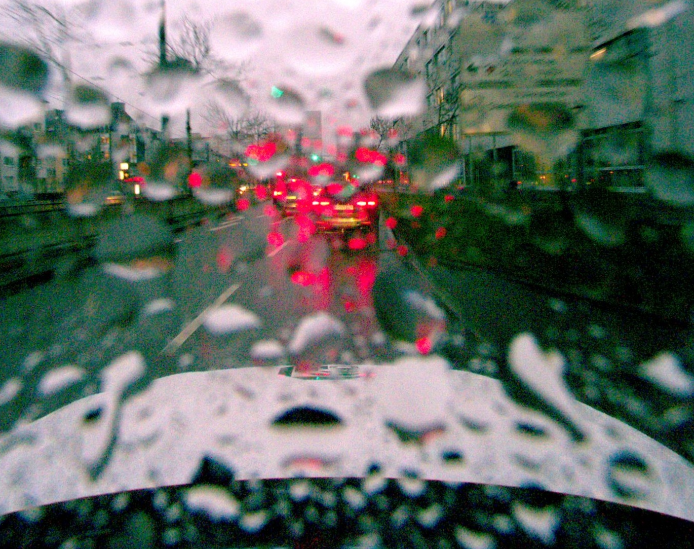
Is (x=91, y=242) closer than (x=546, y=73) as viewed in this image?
No

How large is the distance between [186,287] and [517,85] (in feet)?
23.0

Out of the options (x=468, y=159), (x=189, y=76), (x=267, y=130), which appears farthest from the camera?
(x=468, y=159)

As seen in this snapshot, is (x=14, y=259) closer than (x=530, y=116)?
Yes

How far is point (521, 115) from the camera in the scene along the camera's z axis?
9793 millimetres

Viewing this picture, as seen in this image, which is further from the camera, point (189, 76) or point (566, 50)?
point (189, 76)

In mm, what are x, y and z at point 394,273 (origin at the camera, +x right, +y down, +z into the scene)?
(1151, -53, 12430)

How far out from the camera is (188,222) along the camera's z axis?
57.9ft

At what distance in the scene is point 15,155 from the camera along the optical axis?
61529mm

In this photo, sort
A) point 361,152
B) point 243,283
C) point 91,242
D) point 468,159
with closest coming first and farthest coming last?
point 243,283 < point 91,242 < point 361,152 < point 468,159

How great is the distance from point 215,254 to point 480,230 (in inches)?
244

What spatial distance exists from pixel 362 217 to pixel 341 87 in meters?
3.52

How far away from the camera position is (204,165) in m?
25.1

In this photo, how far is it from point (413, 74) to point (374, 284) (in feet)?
16.7

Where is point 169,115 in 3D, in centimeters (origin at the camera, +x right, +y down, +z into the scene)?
(-662, -576, 1718)

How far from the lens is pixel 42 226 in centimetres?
906

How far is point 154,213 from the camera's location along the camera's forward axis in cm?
1553

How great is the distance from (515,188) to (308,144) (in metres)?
21.4

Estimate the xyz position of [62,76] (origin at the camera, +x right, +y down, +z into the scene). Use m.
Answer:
(-6.77, -4.58, 10.62)

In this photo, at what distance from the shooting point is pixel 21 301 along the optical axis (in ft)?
20.8

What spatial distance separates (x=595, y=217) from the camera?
12226 millimetres

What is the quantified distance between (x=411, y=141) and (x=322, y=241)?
142 inches

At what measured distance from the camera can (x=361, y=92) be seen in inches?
389
